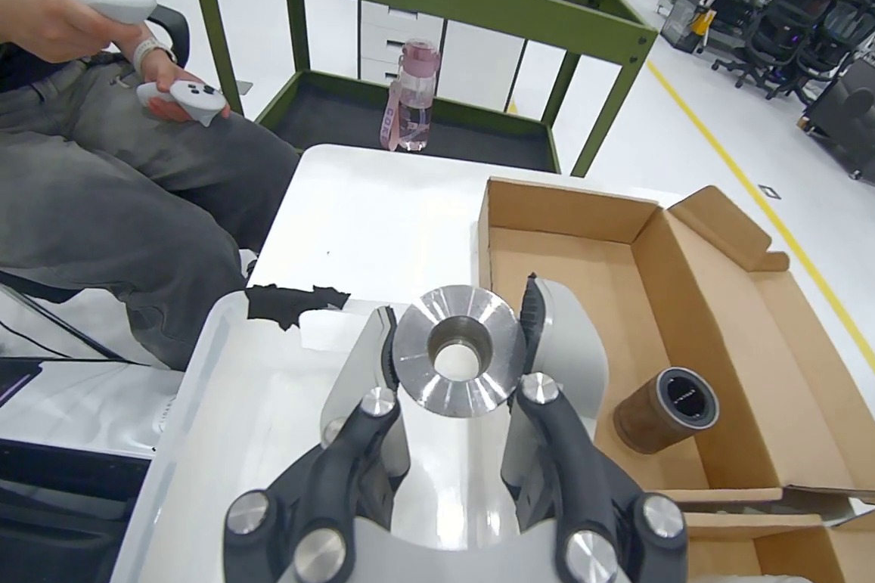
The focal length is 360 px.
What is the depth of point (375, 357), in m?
0.104
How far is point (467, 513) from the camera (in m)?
0.272
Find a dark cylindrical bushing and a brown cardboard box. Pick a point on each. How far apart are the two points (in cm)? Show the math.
Dark cylindrical bushing: pixel (677, 402), depth ≈ 29.3 cm
Brown cardboard box: pixel (690, 286), depth ≈ 36.6 cm
Difference in the image plane ≈ 11.6 cm
Depth difference = 36.6 - 29.3 = 7.3 cm
Distance = √(difference in the image plane² + depth difference²) = √(11.6² + 7.3²) = 13.7 cm
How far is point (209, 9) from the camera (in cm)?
50.2
